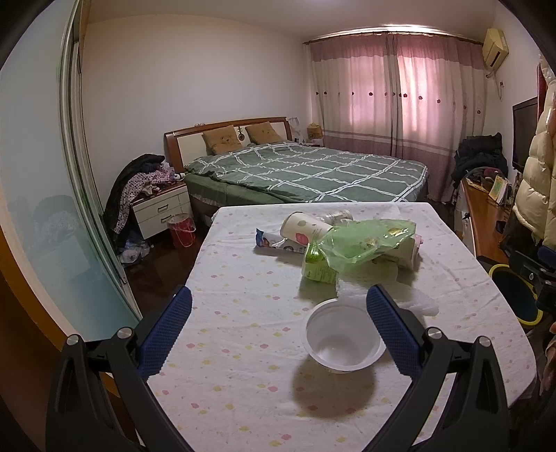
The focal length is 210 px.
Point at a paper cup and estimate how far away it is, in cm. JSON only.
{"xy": [300, 228], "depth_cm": 39.0}
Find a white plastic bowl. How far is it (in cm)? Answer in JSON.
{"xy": [340, 336], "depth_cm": 24.7}
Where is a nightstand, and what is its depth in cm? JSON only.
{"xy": [155, 211], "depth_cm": 177.3}
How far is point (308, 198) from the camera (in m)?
1.149
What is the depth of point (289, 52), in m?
2.677
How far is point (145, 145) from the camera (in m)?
1.861
